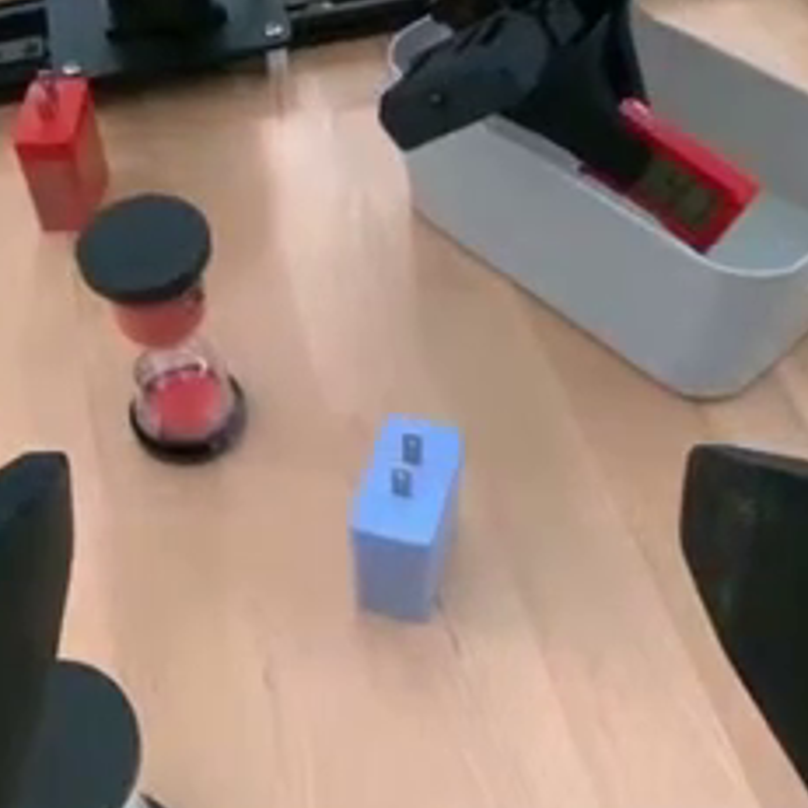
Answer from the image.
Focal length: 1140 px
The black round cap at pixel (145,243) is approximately 4.5 centimetres in width.
